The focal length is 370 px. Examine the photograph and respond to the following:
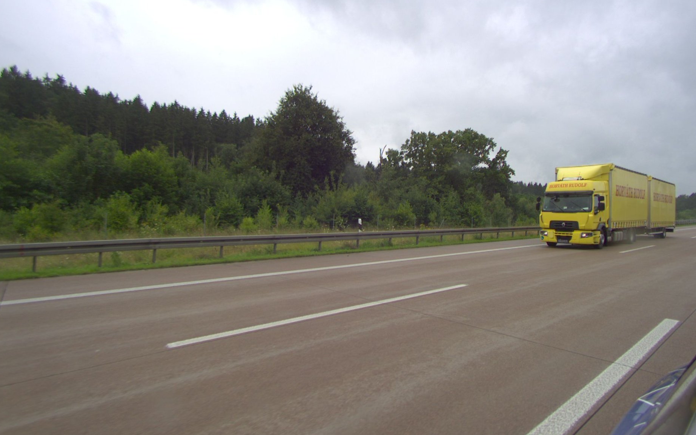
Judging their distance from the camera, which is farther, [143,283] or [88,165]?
[88,165]

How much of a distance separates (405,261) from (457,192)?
40398mm

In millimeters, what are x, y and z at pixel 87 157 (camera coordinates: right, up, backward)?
(-19443, 4302, -27925)

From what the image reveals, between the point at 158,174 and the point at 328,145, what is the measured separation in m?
21.2

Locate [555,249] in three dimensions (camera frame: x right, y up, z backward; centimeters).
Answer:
(899, -132, -1622)

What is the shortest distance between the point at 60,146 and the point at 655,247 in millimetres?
39015

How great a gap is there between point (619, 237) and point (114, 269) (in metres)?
21.7

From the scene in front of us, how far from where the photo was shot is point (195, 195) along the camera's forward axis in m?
33.1

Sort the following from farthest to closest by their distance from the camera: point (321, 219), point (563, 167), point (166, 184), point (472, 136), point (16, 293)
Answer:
point (472, 136) > point (321, 219) > point (166, 184) > point (563, 167) > point (16, 293)

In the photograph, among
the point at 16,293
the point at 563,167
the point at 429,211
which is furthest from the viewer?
the point at 429,211

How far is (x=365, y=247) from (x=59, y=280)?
10405mm

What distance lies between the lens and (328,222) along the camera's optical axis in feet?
117

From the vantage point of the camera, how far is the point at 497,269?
1004cm

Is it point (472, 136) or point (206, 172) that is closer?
point (206, 172)

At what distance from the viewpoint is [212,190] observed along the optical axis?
114ft

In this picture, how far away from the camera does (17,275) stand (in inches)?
336

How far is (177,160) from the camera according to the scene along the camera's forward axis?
35650mm

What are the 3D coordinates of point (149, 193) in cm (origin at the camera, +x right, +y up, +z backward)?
(-1583, 186, -2985)

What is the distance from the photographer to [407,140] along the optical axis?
62.1m

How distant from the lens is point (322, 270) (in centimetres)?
984

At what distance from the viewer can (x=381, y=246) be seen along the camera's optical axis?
53.3 feet

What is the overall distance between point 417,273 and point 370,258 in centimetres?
335

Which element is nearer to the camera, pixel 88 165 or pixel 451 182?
pixel 88 165
